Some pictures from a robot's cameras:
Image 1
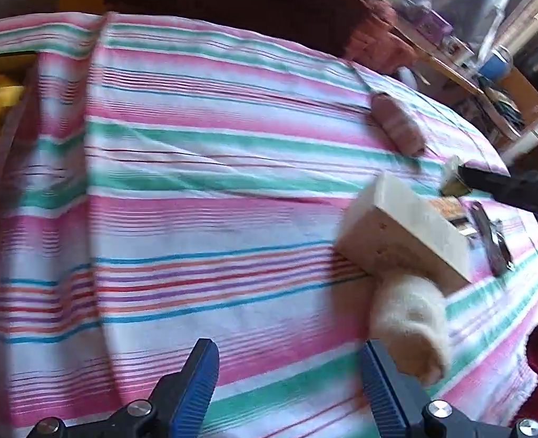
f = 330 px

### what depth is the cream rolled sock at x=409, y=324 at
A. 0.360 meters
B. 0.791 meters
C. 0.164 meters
C

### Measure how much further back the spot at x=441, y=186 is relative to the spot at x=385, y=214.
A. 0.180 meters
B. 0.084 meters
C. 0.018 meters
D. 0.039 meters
A

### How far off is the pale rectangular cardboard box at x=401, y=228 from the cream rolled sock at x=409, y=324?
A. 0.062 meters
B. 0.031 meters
A

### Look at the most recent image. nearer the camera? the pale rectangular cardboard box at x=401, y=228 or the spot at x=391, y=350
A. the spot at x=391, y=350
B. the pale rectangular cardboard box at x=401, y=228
A

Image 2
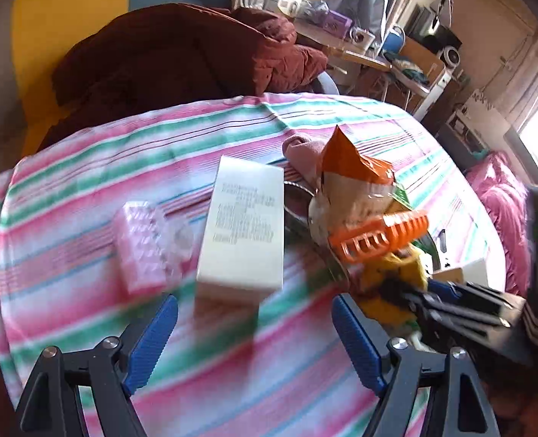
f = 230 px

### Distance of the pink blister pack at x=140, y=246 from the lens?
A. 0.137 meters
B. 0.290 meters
A

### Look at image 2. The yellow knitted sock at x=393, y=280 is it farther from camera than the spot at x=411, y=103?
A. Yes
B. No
B

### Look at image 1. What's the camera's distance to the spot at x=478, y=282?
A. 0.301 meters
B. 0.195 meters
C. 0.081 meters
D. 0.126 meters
A

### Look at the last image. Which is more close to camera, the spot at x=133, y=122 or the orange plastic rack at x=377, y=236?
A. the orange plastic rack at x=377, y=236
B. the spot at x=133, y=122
A

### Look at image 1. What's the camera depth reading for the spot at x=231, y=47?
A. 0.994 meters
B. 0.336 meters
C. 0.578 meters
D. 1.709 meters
B

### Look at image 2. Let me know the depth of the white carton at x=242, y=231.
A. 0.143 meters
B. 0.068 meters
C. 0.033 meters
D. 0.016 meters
A

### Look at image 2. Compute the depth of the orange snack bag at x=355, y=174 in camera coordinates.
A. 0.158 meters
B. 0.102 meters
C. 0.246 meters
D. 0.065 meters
A

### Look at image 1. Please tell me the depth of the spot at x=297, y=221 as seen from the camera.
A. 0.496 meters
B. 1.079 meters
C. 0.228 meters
C

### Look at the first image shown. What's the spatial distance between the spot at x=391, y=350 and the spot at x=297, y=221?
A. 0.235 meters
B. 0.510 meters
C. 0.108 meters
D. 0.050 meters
C

